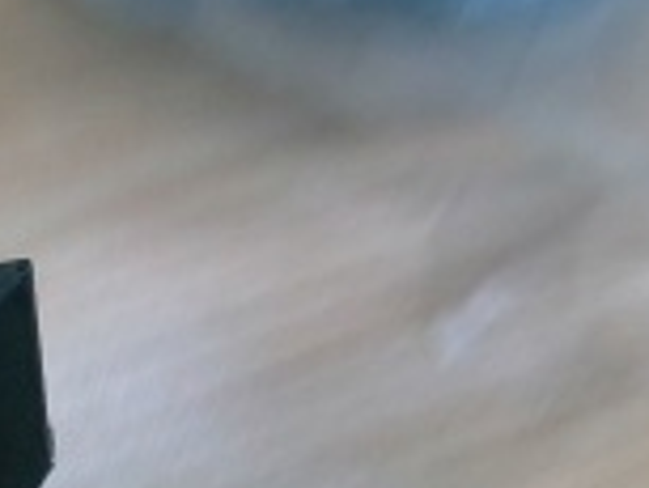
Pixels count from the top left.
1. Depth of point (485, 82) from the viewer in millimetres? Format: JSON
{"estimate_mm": 197}
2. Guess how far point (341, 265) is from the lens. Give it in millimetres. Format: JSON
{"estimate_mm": 170}
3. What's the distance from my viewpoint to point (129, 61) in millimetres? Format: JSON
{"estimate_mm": 194}
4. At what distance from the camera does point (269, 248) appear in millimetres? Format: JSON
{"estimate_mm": 171}
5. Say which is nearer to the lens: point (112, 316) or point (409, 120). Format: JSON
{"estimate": "point (112, 316)"}
